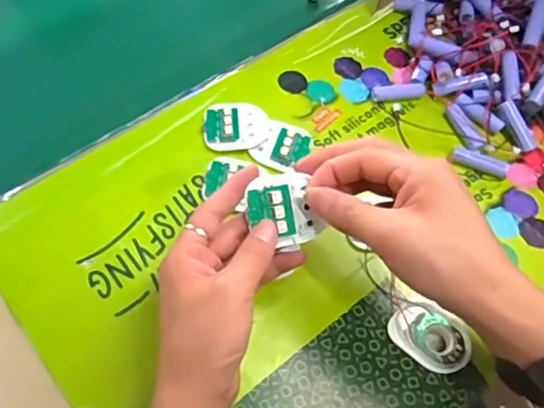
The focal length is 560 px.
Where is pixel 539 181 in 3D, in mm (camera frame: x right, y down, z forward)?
(240, -21, 535)

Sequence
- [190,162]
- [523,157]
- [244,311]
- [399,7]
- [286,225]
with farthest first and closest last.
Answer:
[399,7] → [523,157] → [190,162] → [286,225] → [244,311]

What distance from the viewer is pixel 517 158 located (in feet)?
1.78

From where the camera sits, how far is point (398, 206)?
0.34 meters

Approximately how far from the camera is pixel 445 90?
555 millimetres

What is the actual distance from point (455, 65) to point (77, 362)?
1.433 feet

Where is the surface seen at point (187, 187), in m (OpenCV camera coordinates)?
(-0.074, -0.015, 0.473)

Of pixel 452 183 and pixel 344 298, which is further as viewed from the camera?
pixel 344 298

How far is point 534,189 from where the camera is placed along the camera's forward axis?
1.729ft

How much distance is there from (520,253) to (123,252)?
328 millimetres

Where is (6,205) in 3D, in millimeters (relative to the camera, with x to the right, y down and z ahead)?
(-218, 2, 438)

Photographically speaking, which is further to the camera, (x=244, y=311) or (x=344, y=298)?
(x=344, y=298)

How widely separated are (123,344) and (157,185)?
0.452 ft

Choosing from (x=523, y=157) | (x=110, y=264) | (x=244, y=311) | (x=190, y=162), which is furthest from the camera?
(x=523, y=157)

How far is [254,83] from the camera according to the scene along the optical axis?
53.5 centimetres

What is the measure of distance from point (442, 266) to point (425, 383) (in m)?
0.13

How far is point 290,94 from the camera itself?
0.54 metres

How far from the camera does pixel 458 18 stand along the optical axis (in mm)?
598

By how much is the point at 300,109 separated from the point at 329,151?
6.20 inches

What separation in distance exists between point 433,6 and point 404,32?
4.3 cm

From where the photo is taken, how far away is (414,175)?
34.3 cm

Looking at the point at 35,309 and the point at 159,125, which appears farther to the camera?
the point at 159,125

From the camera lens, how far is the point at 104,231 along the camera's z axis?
442 millimetres
